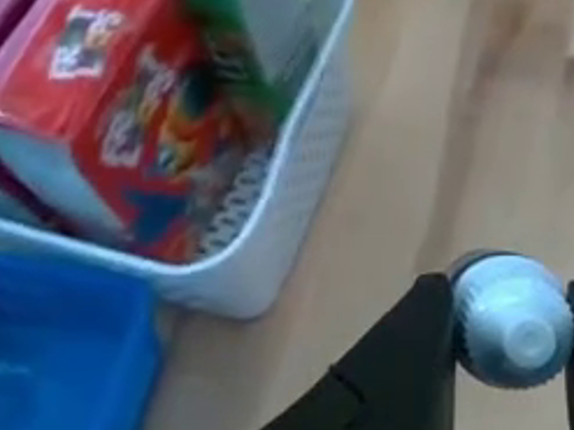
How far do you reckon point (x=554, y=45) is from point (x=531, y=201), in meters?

0.091 m

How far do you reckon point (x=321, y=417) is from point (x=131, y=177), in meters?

0.223 m

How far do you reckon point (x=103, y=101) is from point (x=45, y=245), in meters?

0.062 m

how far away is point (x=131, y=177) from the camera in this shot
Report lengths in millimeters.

280 mm

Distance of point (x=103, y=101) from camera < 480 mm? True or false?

true

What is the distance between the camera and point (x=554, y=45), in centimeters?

36.9 cm

